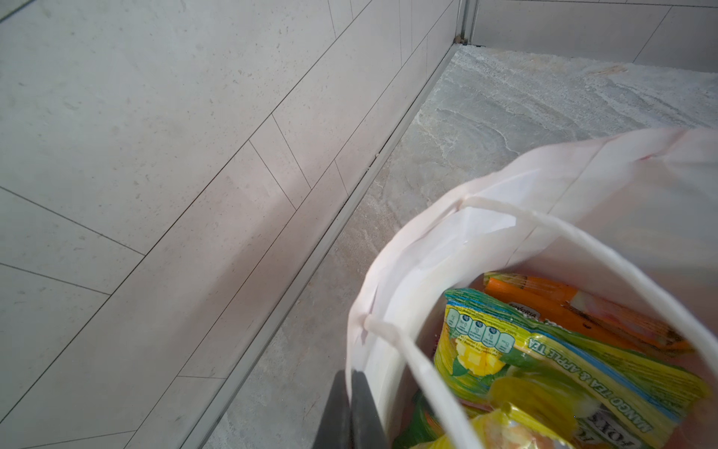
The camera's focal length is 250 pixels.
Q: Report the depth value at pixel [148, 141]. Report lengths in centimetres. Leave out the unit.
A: 18.7
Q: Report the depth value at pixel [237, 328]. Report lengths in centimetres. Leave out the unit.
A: 35.2
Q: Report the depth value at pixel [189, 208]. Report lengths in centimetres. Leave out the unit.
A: 23.3
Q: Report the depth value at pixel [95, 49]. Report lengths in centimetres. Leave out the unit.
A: 14.9
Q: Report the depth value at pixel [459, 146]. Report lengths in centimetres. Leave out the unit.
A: 43.0
